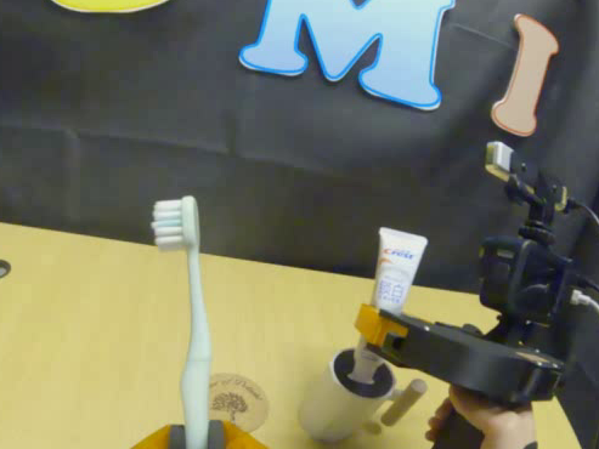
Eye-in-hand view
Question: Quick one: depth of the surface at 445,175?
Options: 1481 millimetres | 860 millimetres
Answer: 860 millimetres

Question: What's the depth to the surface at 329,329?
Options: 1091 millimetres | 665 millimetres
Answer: 665 millimetres

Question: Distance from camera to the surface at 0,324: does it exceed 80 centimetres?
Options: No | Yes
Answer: No

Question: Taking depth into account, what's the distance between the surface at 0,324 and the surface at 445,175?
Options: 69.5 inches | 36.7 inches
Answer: 36.7 inches

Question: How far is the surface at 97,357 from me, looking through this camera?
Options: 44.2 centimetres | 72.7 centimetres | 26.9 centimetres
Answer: 44.2 centimetres

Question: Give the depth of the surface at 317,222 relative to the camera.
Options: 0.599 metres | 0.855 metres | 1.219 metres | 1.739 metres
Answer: 0.855 metres

